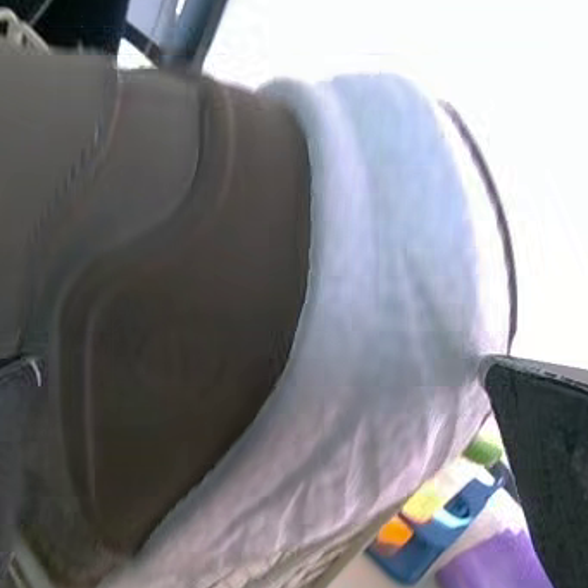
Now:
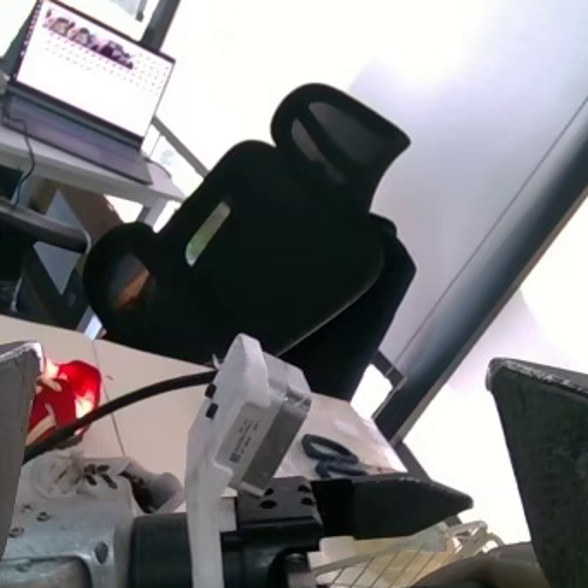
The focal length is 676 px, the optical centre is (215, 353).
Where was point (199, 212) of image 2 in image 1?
out of view
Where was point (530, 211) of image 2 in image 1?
out of view
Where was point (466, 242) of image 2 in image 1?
out of view
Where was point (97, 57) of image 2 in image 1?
out of view
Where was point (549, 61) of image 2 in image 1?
out of view
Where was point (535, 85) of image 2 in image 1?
out of view
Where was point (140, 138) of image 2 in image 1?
out of view
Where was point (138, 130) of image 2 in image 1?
out of view
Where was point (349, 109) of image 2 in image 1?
out of view
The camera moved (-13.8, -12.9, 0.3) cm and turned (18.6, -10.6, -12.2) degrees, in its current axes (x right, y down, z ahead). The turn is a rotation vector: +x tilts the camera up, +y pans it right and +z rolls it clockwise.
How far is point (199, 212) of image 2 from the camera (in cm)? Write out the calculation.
In image 1: out of view, so can't triangulate
Depth: about 126.4 cm
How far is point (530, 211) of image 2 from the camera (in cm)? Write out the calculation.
In image 1: out of view, so can't triangulate
Depth: about 104.5 cm
